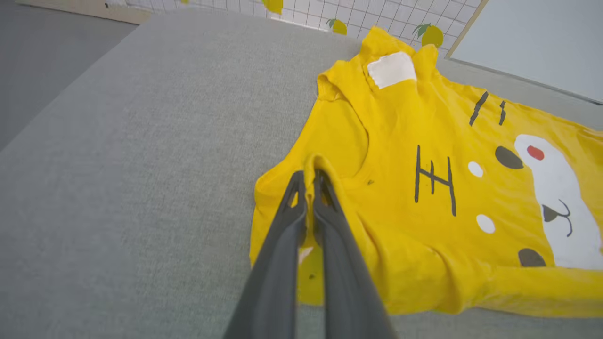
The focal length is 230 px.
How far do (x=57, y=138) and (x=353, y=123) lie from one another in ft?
0.945

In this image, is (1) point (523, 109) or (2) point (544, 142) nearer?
(2) point (544, 142)

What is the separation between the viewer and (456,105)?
28.3cm

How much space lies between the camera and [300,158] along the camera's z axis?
21.0 cm

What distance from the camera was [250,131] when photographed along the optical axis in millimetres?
227

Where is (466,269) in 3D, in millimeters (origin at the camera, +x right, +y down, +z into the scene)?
(122, 80, 164)

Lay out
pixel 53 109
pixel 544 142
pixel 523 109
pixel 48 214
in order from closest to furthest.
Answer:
pixel 48 214 → pixel 53 109 → pixel 544 142 → pixel 523 109

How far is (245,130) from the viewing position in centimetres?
22.6

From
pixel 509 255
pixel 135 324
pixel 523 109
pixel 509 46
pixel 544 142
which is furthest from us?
pixel 509 46

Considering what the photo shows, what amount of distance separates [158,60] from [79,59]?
0.805 meters

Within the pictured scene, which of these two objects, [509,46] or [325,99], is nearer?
[325,99]

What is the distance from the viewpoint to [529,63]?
97.1 centimetres

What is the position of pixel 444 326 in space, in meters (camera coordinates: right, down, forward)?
(0.107, 0.124, 0.164)

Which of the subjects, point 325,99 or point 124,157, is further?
point 325,99

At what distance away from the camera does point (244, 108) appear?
24.3cm

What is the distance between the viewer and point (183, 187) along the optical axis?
0.618ft

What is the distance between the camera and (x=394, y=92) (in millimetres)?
268

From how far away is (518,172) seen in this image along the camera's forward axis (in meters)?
0.241

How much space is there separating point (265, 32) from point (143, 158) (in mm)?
255

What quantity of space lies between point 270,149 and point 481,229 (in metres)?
0.202

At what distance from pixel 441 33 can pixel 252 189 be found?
0.930 metres

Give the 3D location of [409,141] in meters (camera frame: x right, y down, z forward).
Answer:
(0.111, -0.020, 0.233)

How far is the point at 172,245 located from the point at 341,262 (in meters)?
0.151
